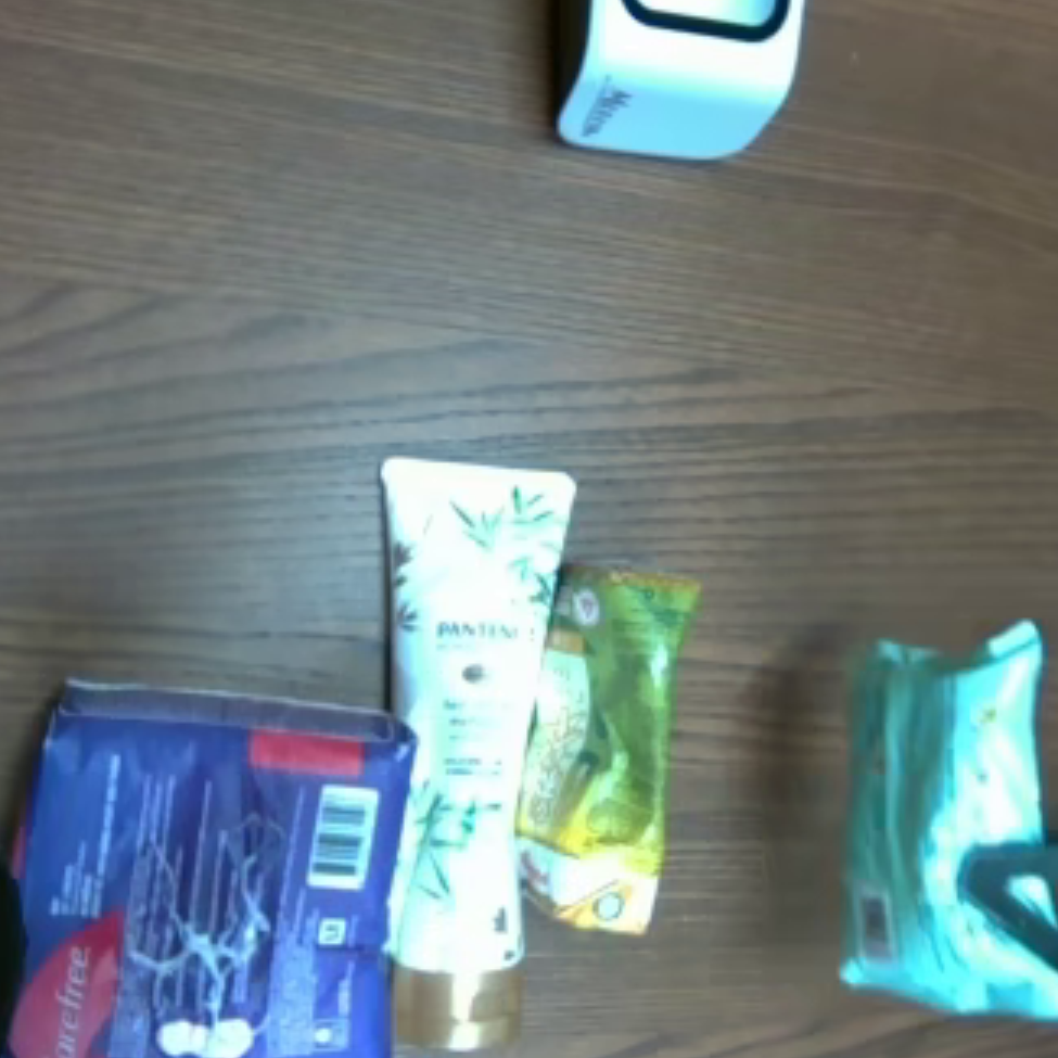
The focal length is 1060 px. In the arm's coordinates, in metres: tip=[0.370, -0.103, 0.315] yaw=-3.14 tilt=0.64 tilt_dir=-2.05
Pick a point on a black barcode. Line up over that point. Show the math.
Black barcode: at (346, 815)
Spot straight below the gripper: (279, 707)
Error right in the picture ≈ 0.022 m
Error up in the picture ≈ -0.035 m
Picture right, in the arm's axes = (cos(yaw), sin(yaw)) = (cos(-3.14), sin(-3.14)) = (-1.000, -0.002)
Picture up, in the arm's axes = (-sin(yaw), cos(yaw)) = (0.002, -1.000)
Move = error right · picture right + error up · picture up = 0.022 · (-1.000, -0.002) + (-0.035) · (0.002, -1.000) = (-0.022, 0.035) m
Goal = tip + move = (0.370, -0.103) + (-0.022, 0.035) = (0.348, -0.068) m
Distance to move = √((-0.022)² + 0.035²) = 0.041 m
Lined up before moving (within 0.02 m)? 0.041 ≥ 0.02, so no
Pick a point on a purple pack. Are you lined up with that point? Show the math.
Purple pack: at (209, 835)
Spot straight below the gripper: (279, 707)
Error right in the picture ≈ -0.021 m
Error up in the picture ≈ -0.039 m
Picture right, in the arm's axes = (cos(yaw), sin(yaw)) = (cos(-3.14), sin(-3.14)) = (-1.000, -0.002)
Picture up, in the arm's axes = (-sin(yaw), cos(yaw)) = (0.002, -1.000)
Move = error right · picture right + error up · picture up = -0.021 · (-1.000, -0.002) + (-0.039) · (0.002, -1.000) = (0.021, 0.039) m
Goal = tip + move = (0.370, -0.103) + (0.021, 0.039) = (0.391, -0.064) m
Distance to move = √(0.021² + 0.039²) = 0.044 m
Lined up (within 0.02 m)? 0.044 ≥ 0.02, so no
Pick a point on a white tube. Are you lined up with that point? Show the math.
White tube: at (476, 515)
Spot straight below the gripper: (279, 707)
Error right in the picture ≈ 0.074 m
Error up in the picture ≈ 0.072 m
Picture right, in the arm's axes = (cos(yaw), sin(yaw)) = (cos(-3.14), sin(-3.14)) = (-1.000, -0.002)
Picture up, in the arm's axes = (-sin(yaw), cos(yaw)) = (0.002, -1.000)
Move = error right · picture right + error up · picture up = 0.074 · (-1.000, -0.002) + 0.072 · (0.002, -1.000) = (-0.074, -0.072) m
Goal = tip + move = (0.370, -0.103) + (-0.074, -0.072) = (0.296, -0.175) m
Distance to move = √((-0.074)² + (-0.072)²) = 0.103 m
Lined up (within 0.02 m)? 0.103 ≥ 0.02, so no
